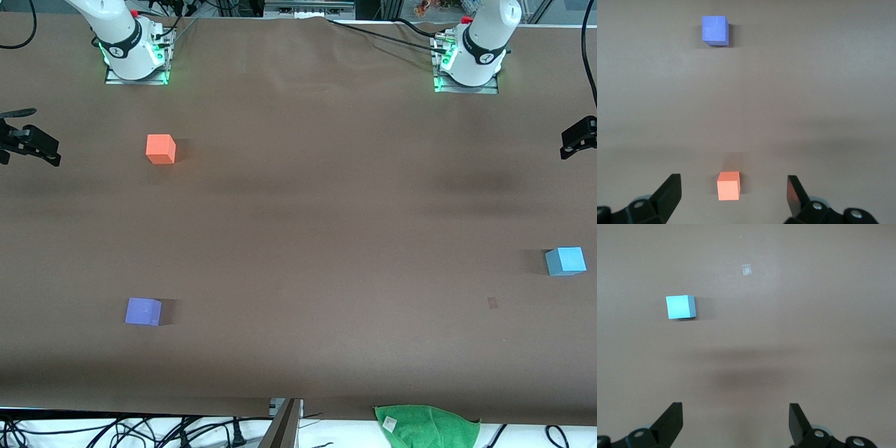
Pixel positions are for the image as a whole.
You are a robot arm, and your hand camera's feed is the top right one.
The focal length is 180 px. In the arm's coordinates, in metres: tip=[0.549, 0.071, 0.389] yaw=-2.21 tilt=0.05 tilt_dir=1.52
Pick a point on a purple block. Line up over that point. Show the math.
Purple block: pixel (714, 30)
Where the gripper would land: (748, 114)
Offset right in the image ≈ -0.083 m
Offset up in the image ≈ 0.222 m
Image right, in the arm's axes = (cos(yaw), sin(yaw)) = (cos(-2.21), sin(-2.21)) = (-0.597, -0.803)
Image up, in the arm's axes = (-sin(yaw), cos(yaw)) = (0.803, -0.597)
Move = offset right * image right + offset up * image up = -0.083 * (-0.597, -0.803) + 0.222 * (0.803, -0.597) = (0.228, -0.066) m
New position = tip + move = (0.549, 0.071) + (0.228, -0.066) = (0.777, 0.005) m
Distance to move = sqrt(0.228^2 + (-0.066)^2) = 0.237 m
Lined up before moving (within 0.02 m)? 0.237 >= 0.02, so no
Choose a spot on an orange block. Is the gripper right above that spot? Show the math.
Orange block: pixel (728, 185)
Where the gripper would land: (748, 114)
Offset right in the image ≈ -0.059 m
Offset up in the image ≈ -0.204 m
Image right, in the arm's axes = (cos(yaw), sin(yaw)) = (cos(-2.21), sin(-2.21)) = (-0.597, -0.803)
Image up, in the arm's axes = (-sin(yaw), cos(yaw)) = (0.803, -0.597)
Move = offset right * image right + offset up * image up = -0.059 * (-0.597, -0.803) + (-0.204) * (0.803, -0.597) = (-0.129, 0.169) m
New position = tip + move = (0.549, 0.071) + (-0.129, 0.169) = (0.420, 0.240) m
Distance to move = sqrt((-0.129)^2 + 0.169^2) = 0.213 m
Lined up (within 0.02 m)? 0.213 >= 0.02, so no
